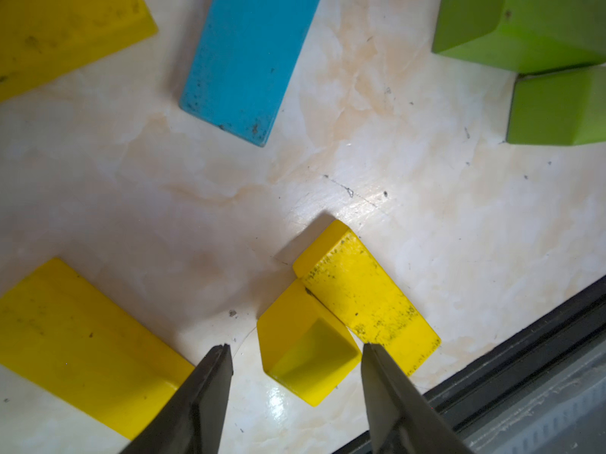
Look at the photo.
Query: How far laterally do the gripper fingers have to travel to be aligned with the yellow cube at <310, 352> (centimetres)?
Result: Best guess: 0.6 centimeters right.
